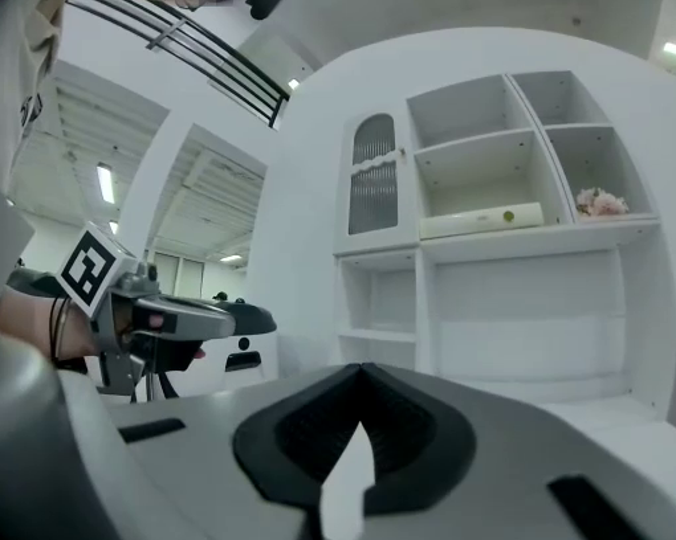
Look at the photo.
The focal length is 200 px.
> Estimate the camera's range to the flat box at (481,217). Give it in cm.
41.2 cm from the camera.
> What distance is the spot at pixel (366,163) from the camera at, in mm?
Roughly 664 mm.
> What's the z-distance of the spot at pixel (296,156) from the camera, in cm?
Estimated at 148.5 cm.
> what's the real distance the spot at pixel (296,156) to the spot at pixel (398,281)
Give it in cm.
I'd say 132.9 cm.
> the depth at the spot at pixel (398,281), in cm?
About 76.7 cm from the camera.
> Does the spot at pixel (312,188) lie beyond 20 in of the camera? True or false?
True
